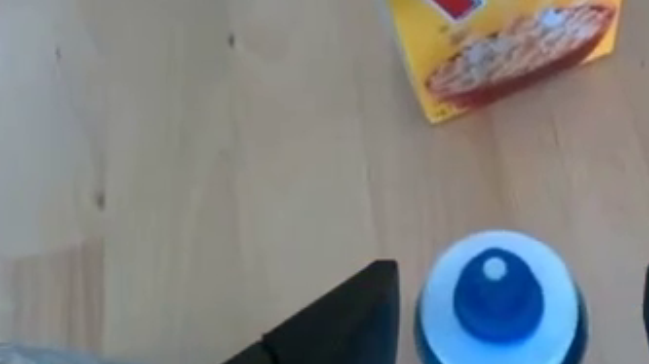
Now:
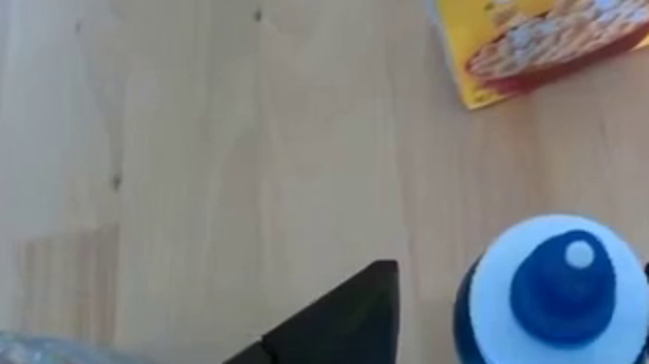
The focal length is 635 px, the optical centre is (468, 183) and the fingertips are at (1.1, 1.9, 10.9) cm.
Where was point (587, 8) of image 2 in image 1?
[535, 27]
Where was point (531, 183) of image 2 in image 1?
[492, 190]
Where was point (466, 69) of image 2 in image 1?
[426, 86]
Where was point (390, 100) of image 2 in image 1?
[358, 116]
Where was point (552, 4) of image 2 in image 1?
[502, 25]
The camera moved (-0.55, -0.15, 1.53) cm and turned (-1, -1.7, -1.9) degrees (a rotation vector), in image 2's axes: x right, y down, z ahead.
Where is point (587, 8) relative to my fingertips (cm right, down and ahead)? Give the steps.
Match in image 1: (535, 27)
Lens distortion: small
Corrected for the turn = (535, 27) rotated by (1, 1.7, 1.9) degrees = (560, 17)
Parallax in x = 560 - 587 = -27 px
Pixels from centre = 560 - 468 = 92 px
Depth = (focal length * move right - pixels from centre * move ahead) / parallax = (635 * (-0.55) - 92 * 1.53) / (-27) = (-349.25 - 140.76) / (-27) = -490.01 / (-27) = 18.1 cm
Right of the camera = (x - centre x) * depth / focal length = (587 - 468) * 18.1 / 635 = 3.4 cm
Down from the camera = (y - centre y) * depth / focal length = (8 - 183) * 18.1 / 635 = -5.0 cm
Offset = (right, down, depth) - fingertips = (3.4, -5.0, 18.1) - (1.1, 1.9, 10.9) = (2.3, -6.9, 7.2) cm
Between the fingers? no
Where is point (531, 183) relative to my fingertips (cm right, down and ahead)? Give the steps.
Match in image 1: (492, 190)
Lens distortion: small
Corrected for the turn = (492, 190) rotated by (1, 1.7, 1.9) degrees = (511, 180)
Parallax in x = 511 - 531 = -20 px
Pixels from centre = 511 - 468 = 43 px
Depth = (focal length * move right - pixels from centre * move ahead) / parallax = (635 * (-0.55) - 43 * 1.53) / (-20) = (-349.25 - 65.79) / (-20) = -415.04 / (-20) = 20.8 cm
Right of the camera = (x - centre x) * depth / focal length = (531 - 468) * 20.8 / 635 = 2.1 cm
Down from the camera = (y - centre y) * depth / focal length = (183 - 183) * 20.8 / 635 = 0.0 cm
Offset = (right, down, depth) - fingertips = (2.1, 0.0, 20.8) - (1.1, 1.9, 10.9) = (1.0, -1.9, 9.9) cm
Between the fingers? no
